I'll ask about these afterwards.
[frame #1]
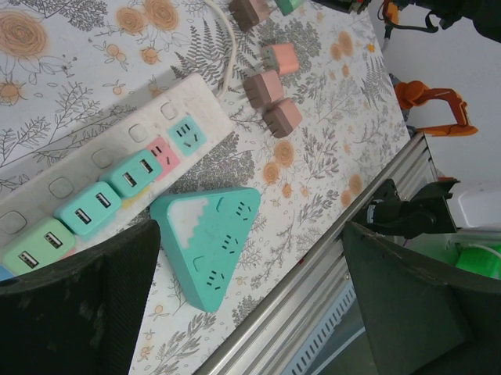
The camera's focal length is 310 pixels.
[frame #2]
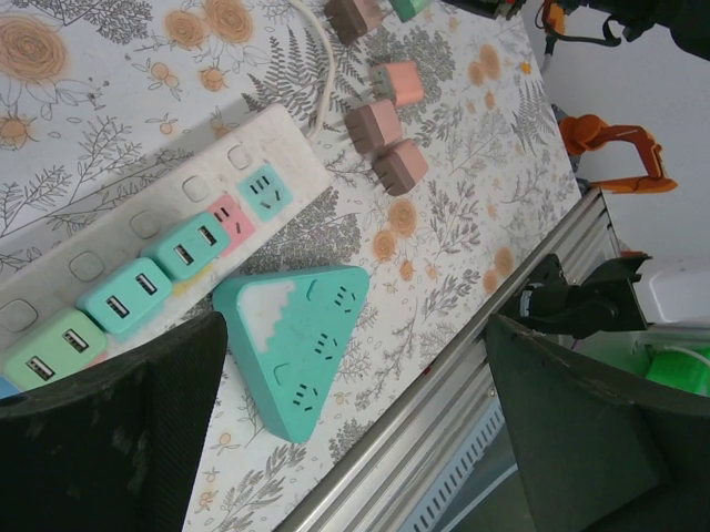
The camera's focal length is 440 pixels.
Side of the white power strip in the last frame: left.
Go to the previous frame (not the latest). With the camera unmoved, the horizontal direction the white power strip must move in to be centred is right.
